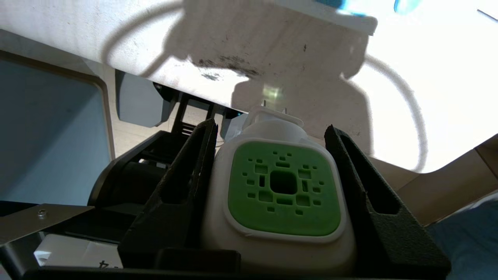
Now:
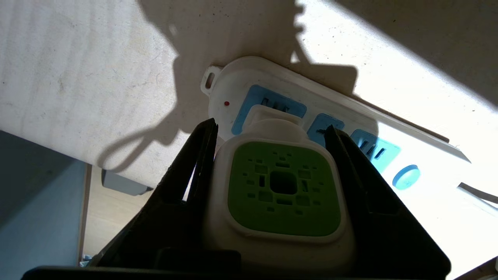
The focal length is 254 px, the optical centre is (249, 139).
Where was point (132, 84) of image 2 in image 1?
out of view
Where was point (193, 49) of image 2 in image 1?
out of view
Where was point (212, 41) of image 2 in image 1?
out of view
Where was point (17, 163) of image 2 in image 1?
[37, 103]
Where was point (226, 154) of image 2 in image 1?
on the gripper
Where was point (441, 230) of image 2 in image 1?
[448, 97]
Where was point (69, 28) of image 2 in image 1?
out of view
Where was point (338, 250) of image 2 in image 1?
on the gripper
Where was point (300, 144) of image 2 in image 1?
on the gripper
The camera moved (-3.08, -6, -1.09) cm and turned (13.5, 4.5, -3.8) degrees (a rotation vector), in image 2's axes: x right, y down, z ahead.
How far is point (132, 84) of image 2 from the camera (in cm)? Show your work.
Same point in image 1: out of view, so can't triangulate
Depth ≈ 17.6 cm
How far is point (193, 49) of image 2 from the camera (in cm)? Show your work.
Same point in image 1: out of view, so can't triangulate
Depth ≈ 16.2 cm
